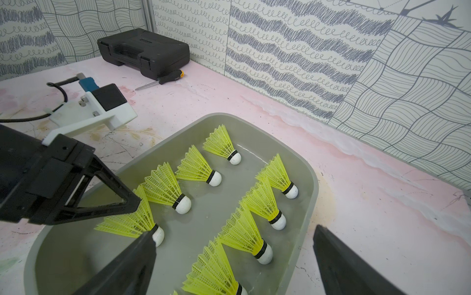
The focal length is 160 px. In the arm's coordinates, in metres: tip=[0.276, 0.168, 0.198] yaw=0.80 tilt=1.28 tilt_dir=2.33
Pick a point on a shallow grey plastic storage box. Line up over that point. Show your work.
Shallow grey plastic storage box: at (72, 250)
Where the gripper would land: (215, 283)
Gap right in the image ~ -0.183 m
Gap up in the image ~ 0.028 m
Image right, in the arm's axes = (cos(yaw), sin(yaw)) = (cos(0.80), sin(0.80)) = (0.697, 0.717)
Image up, in the arm's axes = (-sin(yaw), cos(yaw)) = (-0.717, 0.697)
Move = gap right * image right + gap up * image up = -0.183 * (0.697, 0.717) + 0.028 * (-0.717, 0.697) = (-0.148, -0.112) m
Goal = tip + move = (0.276, 0.168) + (-0.148, -0.112) = (0.128, 0.056) m
Length of the move = sqrt((-0.148)**2 + (-0.112)**2) = 0.186 m
Already lined up (within 0.02 m)? 0.186 >= 0.02, so no
